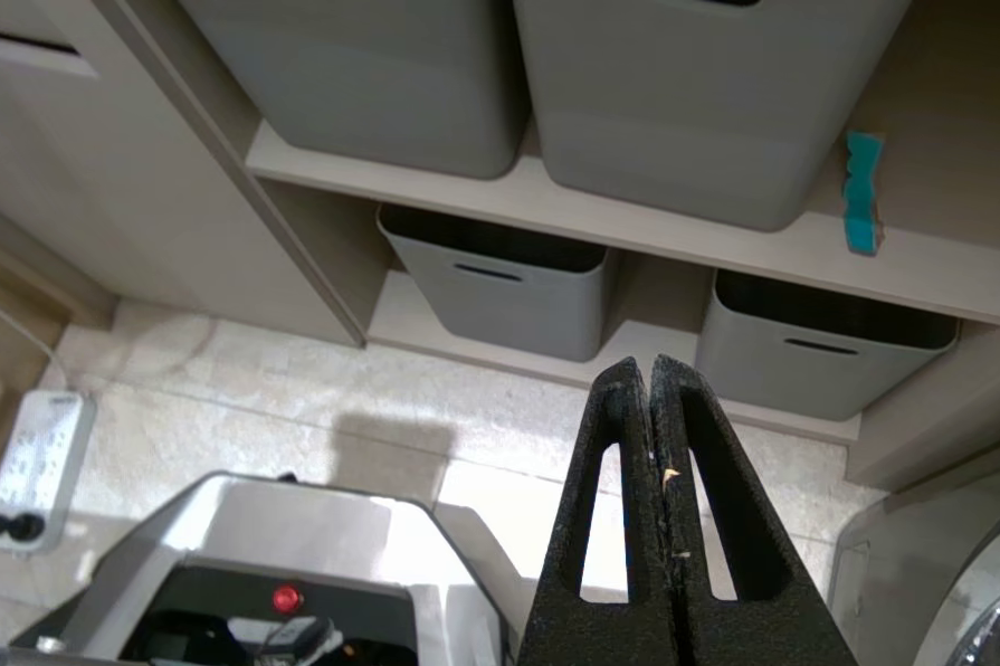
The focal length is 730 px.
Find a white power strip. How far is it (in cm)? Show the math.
Position in the image: (35, 478)
Edges: (13, 550), (58, 391)
Span in pixels = sqrt((58 - 13)**2 + (550 - 391)**2) = 165 px
Real span ~ 23.6 cm
Distance from the camera = focal length * real span / span in pixels = 730 * 23.6 / 165 = 104.4 cm
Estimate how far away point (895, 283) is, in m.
0.645
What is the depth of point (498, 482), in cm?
105.5
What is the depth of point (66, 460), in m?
1.053
